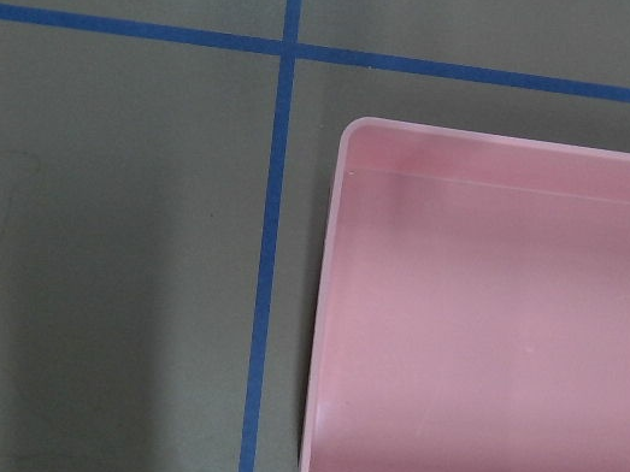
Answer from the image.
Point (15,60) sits 14.4 in from the camera.
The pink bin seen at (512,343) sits 15.5 in from the camera.
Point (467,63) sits 15.5 in from the camera.
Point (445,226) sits 15.3 in from the camera.
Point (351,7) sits 15.2 in from the camera.
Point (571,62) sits 15.8 in from the camera.
